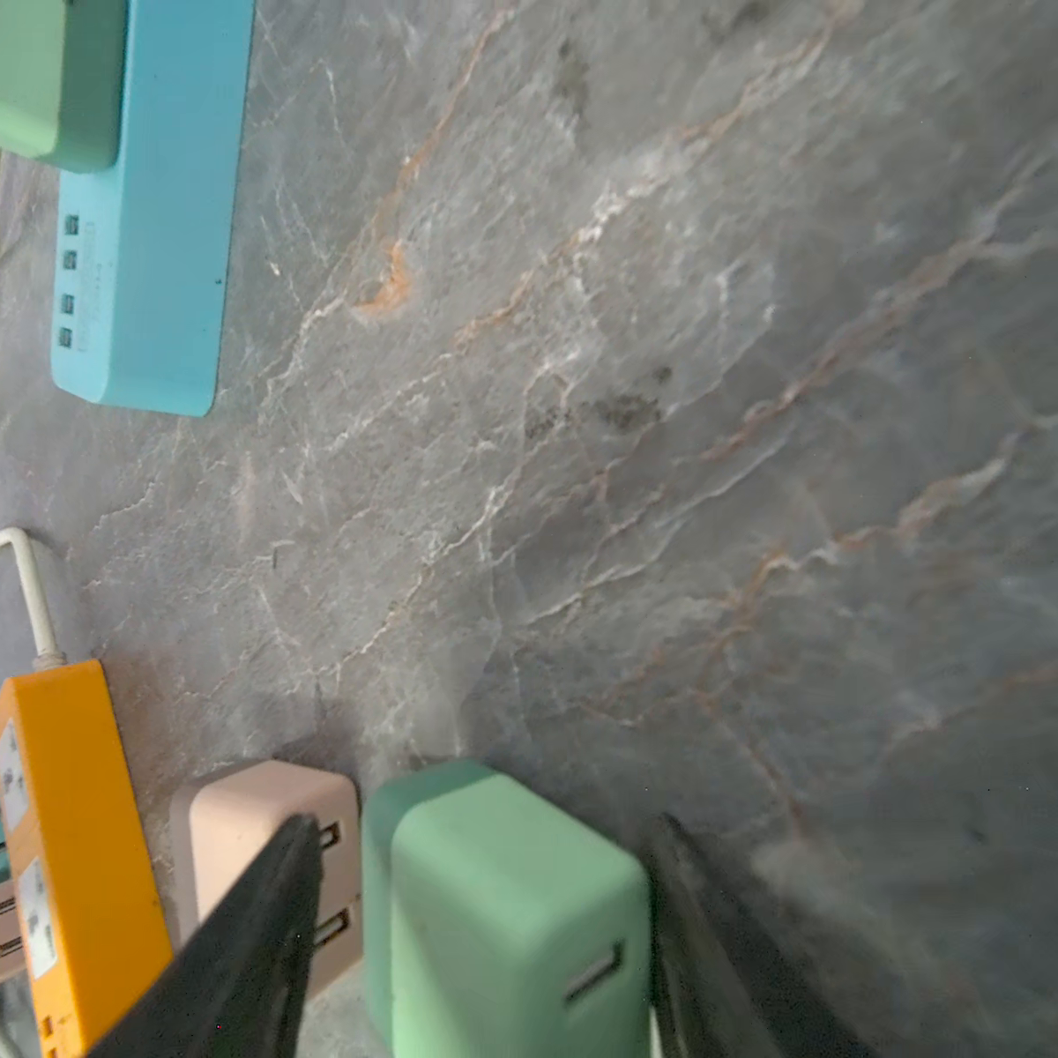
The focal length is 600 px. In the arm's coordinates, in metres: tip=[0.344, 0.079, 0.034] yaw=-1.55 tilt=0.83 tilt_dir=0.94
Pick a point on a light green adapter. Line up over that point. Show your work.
Light green adapter: pixel (1, 68)
Spot straight below the gripper: (469, 849)
Offset right in the image: about -0.104 m
Offset up in the image: about 0.141 m
Image right, in the arm's axes = (cos(yaw), sin(yaw)) = (cos(-1.55), sin(-1.55)) = (0.021, -1.000)
Image up, in the arm's axes = (-sin(yaw), cos(yaw)) = (1.000, 0.021)
Move = offset right * image right + offset up * image up = -0.104 * (0.021, -1.000) + 0.141 * (1.000, 0.021) = (0.139, 0.107) m
Goal = tip + move = (0.344, 0.079) + (0.139, 0.107) = (0.483, 0.186) m
Distance to move = sqrt(0.139^2 + 0.107^2) = 0.175 m
Lined up to begin with (within 0.02 m)? 0.175 >= 0.02, so no
